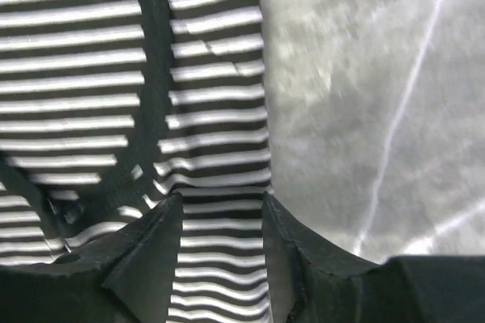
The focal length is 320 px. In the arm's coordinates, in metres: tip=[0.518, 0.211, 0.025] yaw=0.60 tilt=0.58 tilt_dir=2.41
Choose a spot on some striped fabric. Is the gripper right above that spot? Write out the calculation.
Striped fabric: at (57, 62)
Going straight down, the gripper lands at: (223, 196)
Error right in the image: about -0.076 m
Error up in the image: about 0.063 m
Image right, in the arm's axes = (cos(yaw), sin(yaw)) = (cos(0.60), sin(0.60)) = (0.825, 0.565)
Image up, in the arm's axes = (-sin(yaw), cos(yaw)) = (-0.565, 0.825)
Move = error right * image right + error up * image up = -0.076 * (0.825, 0.565) + 0.063 * (-0.565, 0.825) = (-0.098, 0.009) m
Target = tip + move = (0.518, 0.211) + (-0.098, 0.009) = (0.420, 0.220) m
Distance to move = sqrt((-0.098)^2 + 0.009^2) = 0.098 m
Lined up (within 0.02 m)? 0.098 >= 0.02, so no
